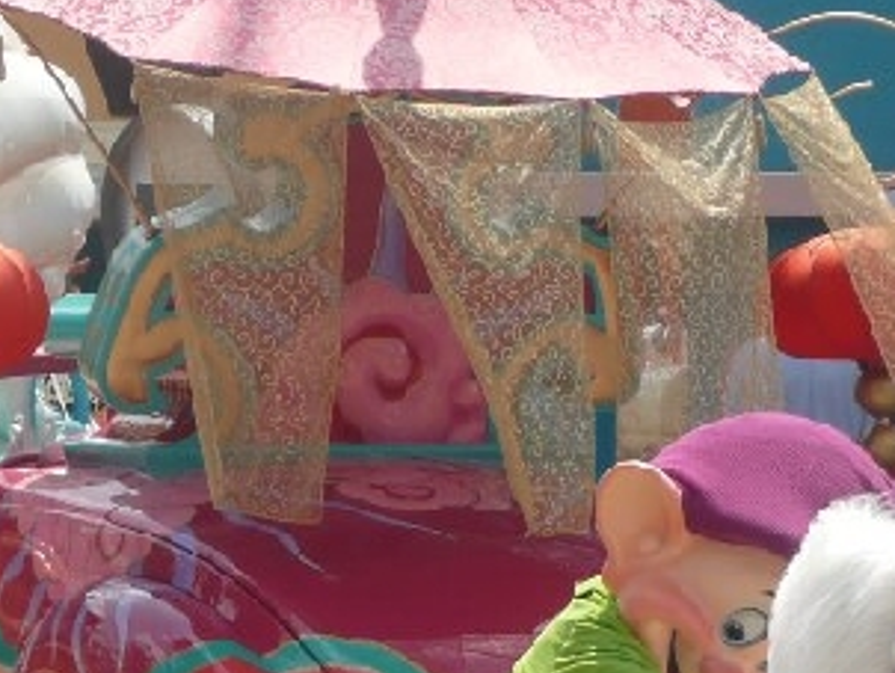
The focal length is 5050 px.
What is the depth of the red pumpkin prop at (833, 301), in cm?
1272.9
